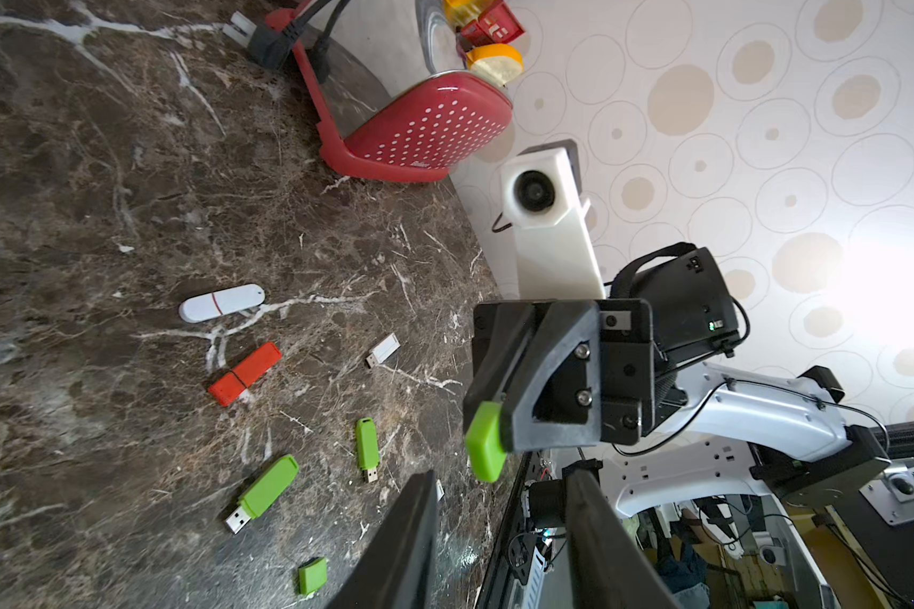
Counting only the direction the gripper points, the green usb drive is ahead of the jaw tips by 1.8 cm.
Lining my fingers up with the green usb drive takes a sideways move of 0.5 cm left.
